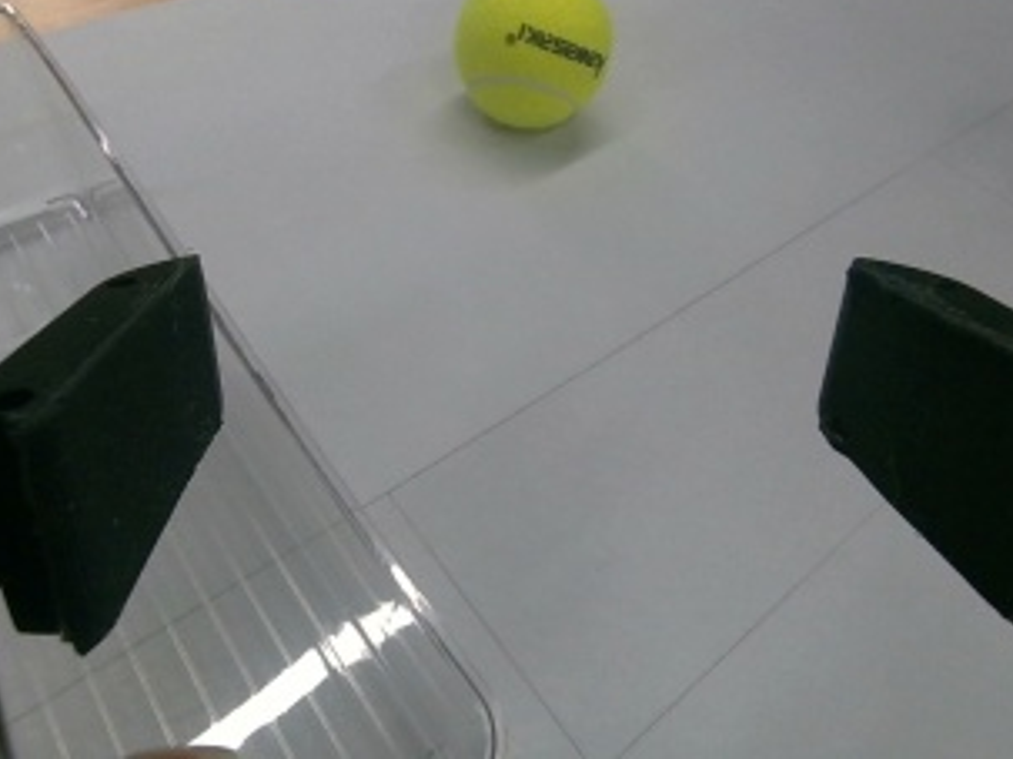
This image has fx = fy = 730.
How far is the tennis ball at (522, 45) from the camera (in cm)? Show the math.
Physical span ≈ 6.2 cm
Endpoints: (456, 45), (610, 45)
Span in the image = 610 - 456 = 154 px
Distance = focal length · physical span / span in the image = 730 · 6.2 / 154 = 29.4 cm
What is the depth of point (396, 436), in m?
0.23
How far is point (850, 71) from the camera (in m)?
0.38
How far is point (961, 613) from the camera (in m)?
0.21
